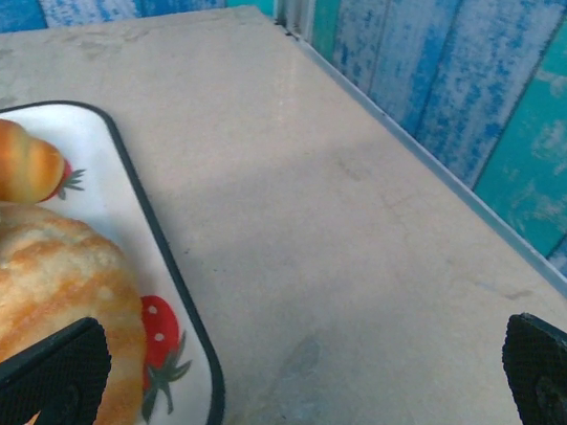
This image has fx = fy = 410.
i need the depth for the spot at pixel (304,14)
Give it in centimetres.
~48.9 centimetres
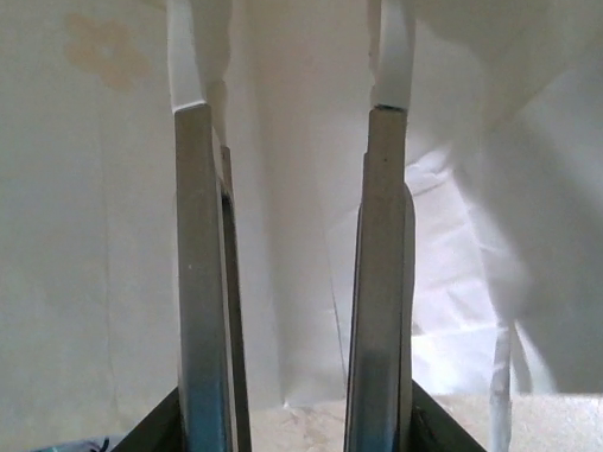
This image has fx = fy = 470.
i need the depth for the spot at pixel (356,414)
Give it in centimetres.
~7.3 centimetres
